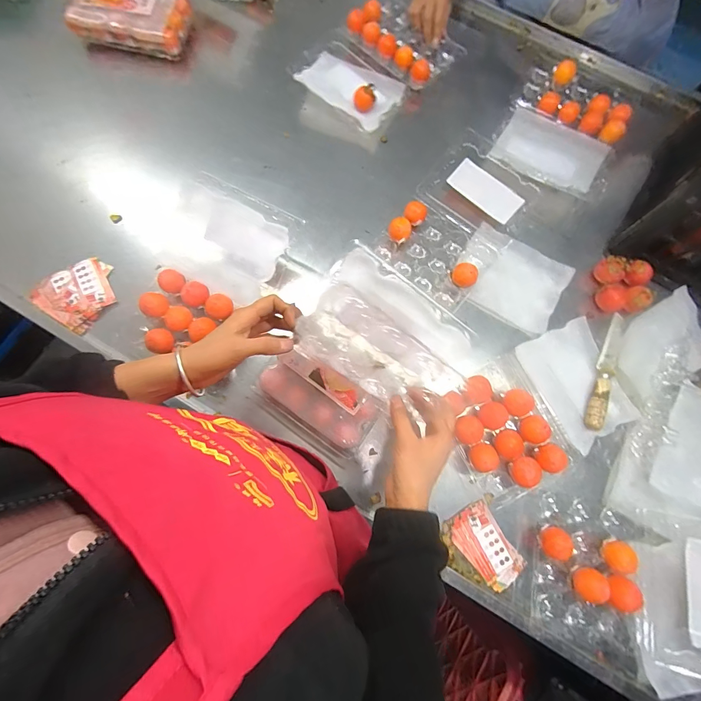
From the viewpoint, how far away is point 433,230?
2.190ft

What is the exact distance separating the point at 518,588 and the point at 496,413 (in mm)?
263

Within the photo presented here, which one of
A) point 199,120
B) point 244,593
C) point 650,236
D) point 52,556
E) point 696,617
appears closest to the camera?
point 52,556

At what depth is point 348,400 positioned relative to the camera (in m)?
0.536

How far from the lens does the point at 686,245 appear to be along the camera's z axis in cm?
58.9

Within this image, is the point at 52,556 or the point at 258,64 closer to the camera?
the point at 52,556

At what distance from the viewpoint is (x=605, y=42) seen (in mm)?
748

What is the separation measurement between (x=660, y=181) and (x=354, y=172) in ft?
1.912

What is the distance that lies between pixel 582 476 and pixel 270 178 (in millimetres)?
769

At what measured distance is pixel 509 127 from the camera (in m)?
0.719

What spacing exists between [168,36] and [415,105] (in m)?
0.508

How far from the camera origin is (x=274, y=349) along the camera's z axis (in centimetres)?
41.0

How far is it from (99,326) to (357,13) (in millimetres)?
807

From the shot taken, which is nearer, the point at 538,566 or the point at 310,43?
the point at 538,566

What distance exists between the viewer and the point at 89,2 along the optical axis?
701 mm

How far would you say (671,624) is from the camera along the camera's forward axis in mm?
498

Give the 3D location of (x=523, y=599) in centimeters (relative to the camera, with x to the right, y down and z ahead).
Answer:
(25.6, 36.9, 52.8)

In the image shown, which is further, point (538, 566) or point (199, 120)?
point (199, 120)

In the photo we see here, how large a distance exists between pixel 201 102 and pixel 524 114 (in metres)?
0.662

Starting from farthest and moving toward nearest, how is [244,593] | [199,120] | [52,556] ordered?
[199,120], [244,593], [52,556]

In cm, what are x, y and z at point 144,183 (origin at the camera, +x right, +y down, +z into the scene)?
(-37.9, -30.7, 65.5)

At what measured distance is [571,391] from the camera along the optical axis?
1.913ft

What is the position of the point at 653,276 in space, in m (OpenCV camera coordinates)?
(0.566, -0.138, 0.666)
